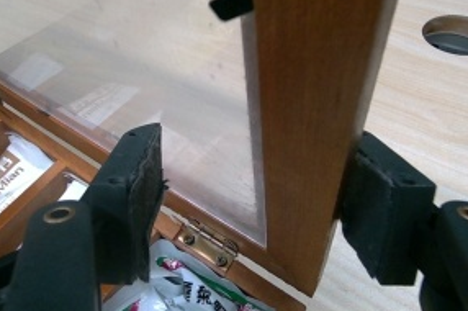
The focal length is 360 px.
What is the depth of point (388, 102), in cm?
23.6
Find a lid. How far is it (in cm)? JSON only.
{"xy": [74, 15], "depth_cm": 9.2}
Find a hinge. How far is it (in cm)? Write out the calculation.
Pixel: (203, 244)
Edge pixels: (182, 228), (233, 261)
Size in pixels = sqrt((233 - 182)^2 + (261 - 228)^2) = 61 px
Real size ≈ 2.4 cm
Distance = focal length * real size / size in pixels = 360 * 2.4 / 61 = 14.2 cm
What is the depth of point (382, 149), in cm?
7.8
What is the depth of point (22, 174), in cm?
19.7
